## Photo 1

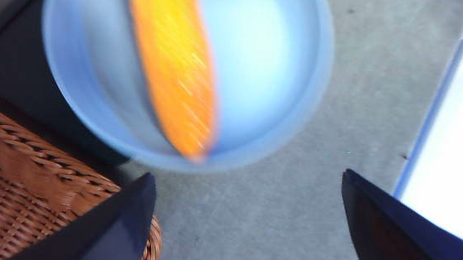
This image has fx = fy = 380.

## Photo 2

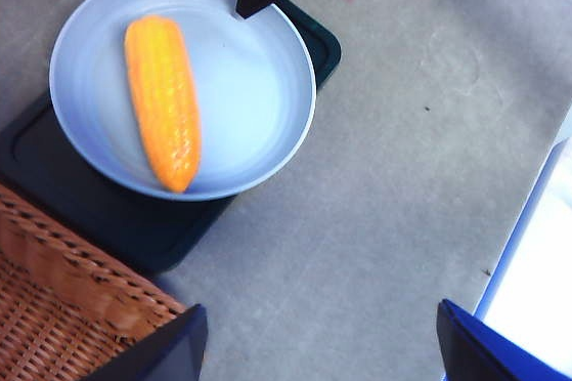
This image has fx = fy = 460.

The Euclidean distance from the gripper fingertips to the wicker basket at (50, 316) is 27.8 centimetres.
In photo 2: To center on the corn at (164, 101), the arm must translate left.
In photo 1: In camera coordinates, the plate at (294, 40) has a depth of 31.9 centimetres.
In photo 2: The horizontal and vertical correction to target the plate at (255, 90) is 6.2 centimetres left and 2.1 centimetres up.
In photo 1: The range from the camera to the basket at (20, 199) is 29.3 centimetres.
